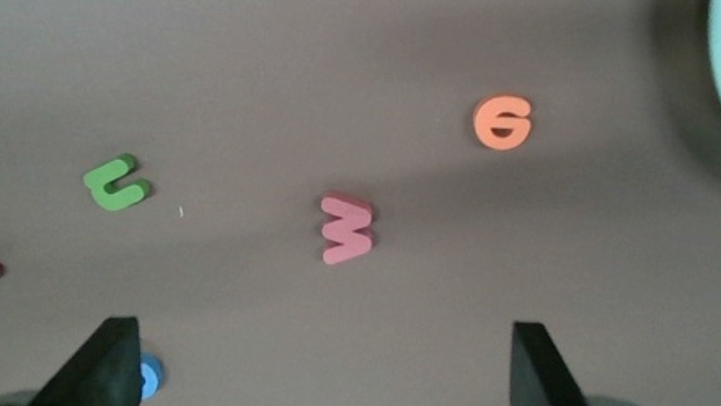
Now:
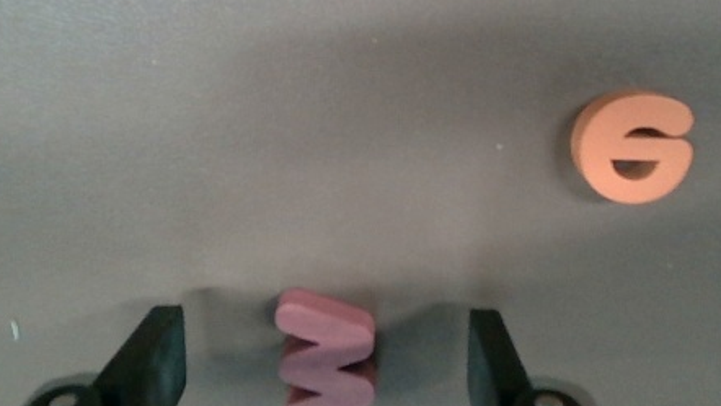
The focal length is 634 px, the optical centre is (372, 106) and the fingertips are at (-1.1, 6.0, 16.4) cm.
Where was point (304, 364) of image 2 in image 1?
[335, 228]
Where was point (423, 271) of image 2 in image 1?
[398, 182]
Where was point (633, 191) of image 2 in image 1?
[502, 144]
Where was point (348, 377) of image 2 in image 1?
[358, 235]
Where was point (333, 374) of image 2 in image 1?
[350, 233]
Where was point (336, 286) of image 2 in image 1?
[352, 188]
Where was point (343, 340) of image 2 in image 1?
[355, 216]
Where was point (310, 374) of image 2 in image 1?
[338, 233]
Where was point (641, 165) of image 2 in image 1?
[505, 130]
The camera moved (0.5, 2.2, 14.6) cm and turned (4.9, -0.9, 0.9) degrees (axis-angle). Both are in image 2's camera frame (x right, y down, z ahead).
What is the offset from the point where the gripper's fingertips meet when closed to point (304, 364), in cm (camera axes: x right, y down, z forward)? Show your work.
In image 1: (335, 228)
Lens distortion: small
With the camera's turn undone = (335, 228) rotated by (-4.9, 0.9, -0.9) degrees = (347, 286)
Shift in y = 286 - 364 = -78 px
Pixels from centre = 286 - 106 = 180 px
Depth = (focal length * move down - pixels from centre * move ahead) / shift = (634 * 2.2 - 180 * 14.6) / (-78) = (1394.8 - 2628) / (-78) = -1233.2 / (-78) = 15.8 cm
Right of the camera = (x - centre x) * depth / focal length = (304 - 372) * 15.8 / 634 = -1.7 cm
Down from the camera = (y - centre y) * depth / focal length = (364 - 106) * 15.8 / 634 = 6.4 cm
From the fingertips = (right, down, depth) - fingertips = (-1.7, 6.4, 15.8) - (-1.1, 6.0, 16.4) = (-0.6, 0.4, -0.6) cm
Would closing now pinch that exact spot? yes
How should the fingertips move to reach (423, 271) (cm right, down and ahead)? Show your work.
In image 1: (398, 182)
Lens distortion: small
With the camera's turn undone = (398, 182) rotated by (-4.9, 0.9, -0.9) degrees = (410, 237)
Shift in y = 237 - 271 = -34 px
Pixels from centre = 237 - 106 = 131 px
Depth = (focal length * move down - pixels from centre * move ahead) / shift = (634 * 2.2 - 131 * 14.6) / (-34) = (1394.8 - 1912.6) / (-34) = -517.8 / (-34) = 15.2 cm
Right of the camera = (x - centre x) * depth / focal length = (423 - 372) * 15.2 / 634 = 1.2 cm
Down from the camera = (y - centre y) * depth / focal length = (271 - 106) * 15.2 / 634 = 4.0 cm
From the fingertips = (right, down, depth) - fingertips = (1.2, 4.0, 15.2) - (-1.1, 6.0, 16.4) = (2.3, -2.0, -1.2) cm
Would closing now pinch that exact spot? no
